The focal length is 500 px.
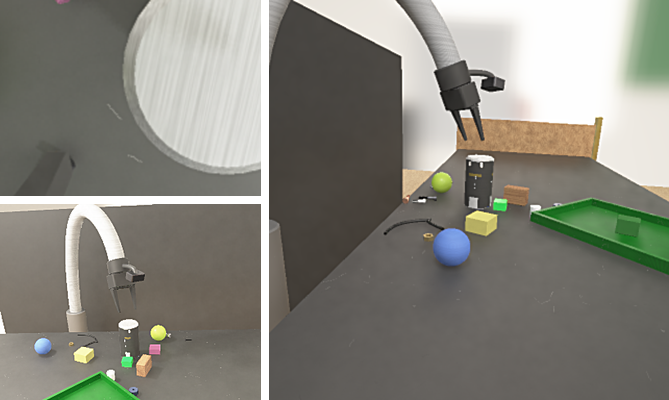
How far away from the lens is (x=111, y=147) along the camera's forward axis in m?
0.29

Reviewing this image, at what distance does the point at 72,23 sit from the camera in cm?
27.6

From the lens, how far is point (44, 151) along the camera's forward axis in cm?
29.5

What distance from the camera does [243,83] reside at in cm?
15.0
